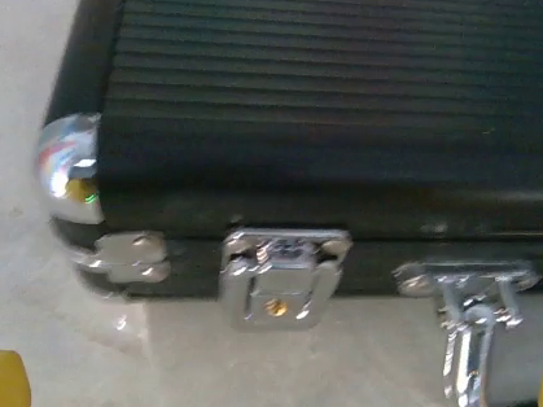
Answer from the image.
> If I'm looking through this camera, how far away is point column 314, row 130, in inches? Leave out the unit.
4.1
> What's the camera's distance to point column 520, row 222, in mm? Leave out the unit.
111
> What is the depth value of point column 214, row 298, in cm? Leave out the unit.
13.8
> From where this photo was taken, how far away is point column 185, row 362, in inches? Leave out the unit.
5.5
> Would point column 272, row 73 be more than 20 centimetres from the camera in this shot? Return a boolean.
false
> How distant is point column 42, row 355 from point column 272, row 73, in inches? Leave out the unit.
3.8
